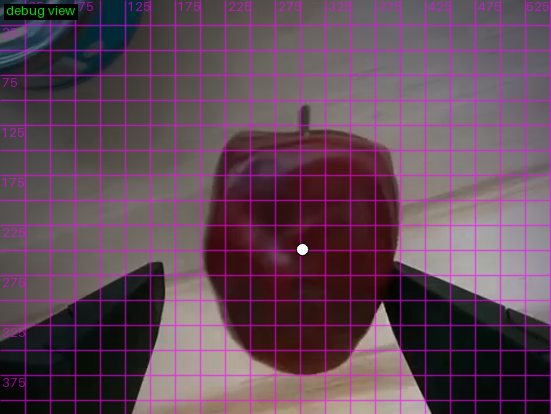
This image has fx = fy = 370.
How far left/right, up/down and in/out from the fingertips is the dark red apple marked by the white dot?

0.005 m right; 0.015 m up; 0.014 m back

